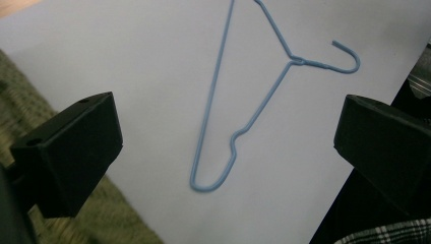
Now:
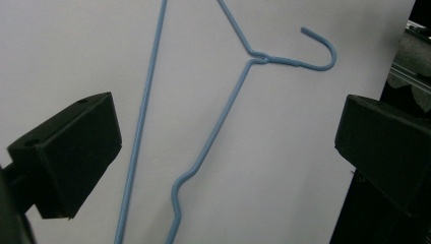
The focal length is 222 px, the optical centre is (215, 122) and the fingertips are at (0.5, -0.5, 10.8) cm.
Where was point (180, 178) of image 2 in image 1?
[236, 132]
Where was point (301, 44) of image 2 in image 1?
[331, 52]
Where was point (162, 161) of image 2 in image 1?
[224, 120]
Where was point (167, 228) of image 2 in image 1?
[226, 161]
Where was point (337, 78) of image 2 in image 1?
[360, 80]
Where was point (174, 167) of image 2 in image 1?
[232, 125]
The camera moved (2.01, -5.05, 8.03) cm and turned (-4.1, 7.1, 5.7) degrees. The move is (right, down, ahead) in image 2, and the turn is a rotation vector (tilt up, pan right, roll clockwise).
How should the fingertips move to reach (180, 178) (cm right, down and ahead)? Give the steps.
Match in image 1: (236, 132)
Lens distortion: small
Without the rotation = (236, 132) rotated by (4.1, -7.1, -5.7) degrees = (209, 115)
Shift in y = 115 − 178 = -63 px
Pixels from centre = 115 − 122 = -7 px
Depth = (focal length × move down − pixels from centre × move ahead) ÷ shift = (222 × (-5.05) − (-7) × 8.03) ÷ (-63) = (-1121.1 − (-56.21)) ÷ (-63) = -1064.89 ÷ (-63) = 16.9 cm
Right of the camera = (x − centre x) × depth ÷ focal length = (180 − 215) × 16.9 ÷ 222 = -2.7 cm
Down from the camera = (y − centre y) × depth ÷ focal length = (178 − 122) × 16.9 ÷ 222 = 4.3 cm
Offset = (right, down, depth) − fingertips = (-2.7, 4.3, 16.9) − (0.5, -0.5, 10.8) = (-3.2, 4.8, 6.1) cm
Between the fingers? no
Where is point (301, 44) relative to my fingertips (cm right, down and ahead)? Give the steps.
Match in image 1: (331, 52)
Lens distortion: small, but there's too little parallax to triangulate reliably
Depth by eye ≈ 25.2 cm
Right of the camera = (x − centre x) × depth ÷ focal length = (301 − 215) × 25.2 ÷ 222 = 9.8 cm
Down from the camera = (y − centre y) × depth ÷ focal length = (44 − 122) × 25.2 ÷ 222 = -8.9 cm
Offset = (right, down, depth) − fingertips = (9.8, -8.9, 25.2) − (0.5, -0.5, 10.8) = (9.3, -8.4, 14.4) cm
Between the fingers? no
